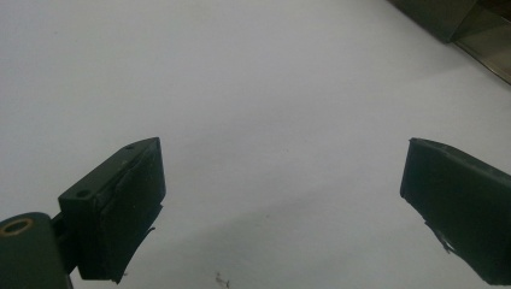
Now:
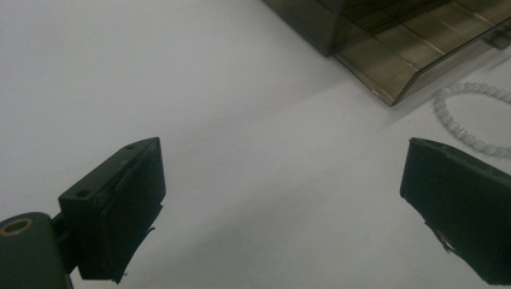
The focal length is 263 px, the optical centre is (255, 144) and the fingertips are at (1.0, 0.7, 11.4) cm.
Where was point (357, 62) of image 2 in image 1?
[480, 48]
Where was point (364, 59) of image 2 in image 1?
[489, 46]
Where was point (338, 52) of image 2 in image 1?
[458, 39]
